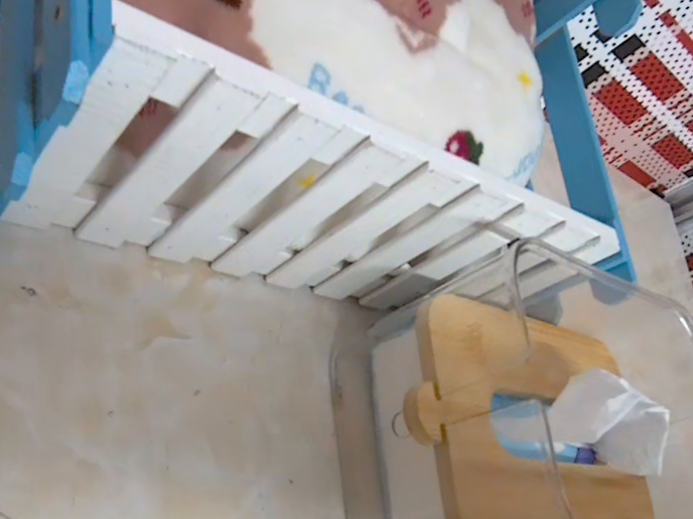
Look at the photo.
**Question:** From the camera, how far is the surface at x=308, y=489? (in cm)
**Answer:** 29.7 cm.

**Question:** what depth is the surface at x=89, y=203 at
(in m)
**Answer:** 0.245 m.

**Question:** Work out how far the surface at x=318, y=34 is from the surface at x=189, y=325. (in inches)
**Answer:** 4.8 in.

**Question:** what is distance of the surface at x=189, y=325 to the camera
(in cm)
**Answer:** 28.5 cm.

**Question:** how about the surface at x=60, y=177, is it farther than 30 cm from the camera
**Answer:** Nope.

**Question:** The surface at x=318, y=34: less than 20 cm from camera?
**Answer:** Nope.

